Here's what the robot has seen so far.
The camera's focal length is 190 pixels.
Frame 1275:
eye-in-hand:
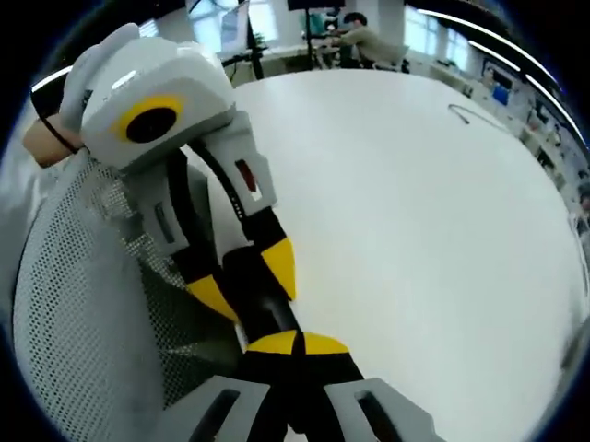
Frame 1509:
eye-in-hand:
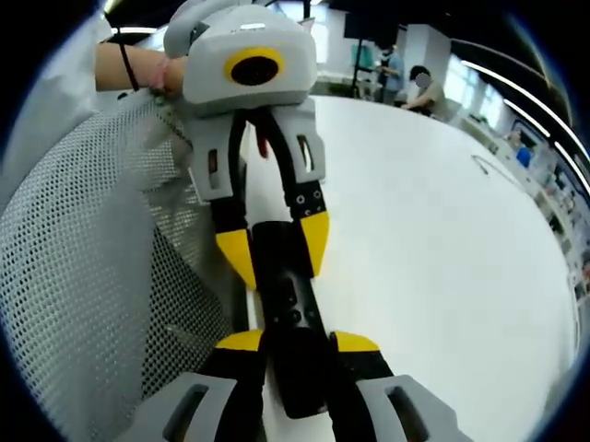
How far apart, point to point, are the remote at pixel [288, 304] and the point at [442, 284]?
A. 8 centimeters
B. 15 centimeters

B.

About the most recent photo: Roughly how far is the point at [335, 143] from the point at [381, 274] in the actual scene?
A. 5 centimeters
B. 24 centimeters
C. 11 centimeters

B.

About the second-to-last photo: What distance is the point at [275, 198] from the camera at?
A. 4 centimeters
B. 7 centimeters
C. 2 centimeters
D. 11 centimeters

D.

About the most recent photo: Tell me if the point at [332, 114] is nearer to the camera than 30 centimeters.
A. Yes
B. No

B.

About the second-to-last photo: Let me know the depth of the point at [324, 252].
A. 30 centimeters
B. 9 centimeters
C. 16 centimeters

C.

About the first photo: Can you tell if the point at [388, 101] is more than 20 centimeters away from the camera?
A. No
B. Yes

B.

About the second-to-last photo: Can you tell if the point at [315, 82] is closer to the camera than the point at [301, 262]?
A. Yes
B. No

B.

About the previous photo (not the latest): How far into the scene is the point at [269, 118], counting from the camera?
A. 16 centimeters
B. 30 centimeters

B.

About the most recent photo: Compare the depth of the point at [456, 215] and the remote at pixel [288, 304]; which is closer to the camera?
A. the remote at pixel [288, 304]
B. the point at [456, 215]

A.

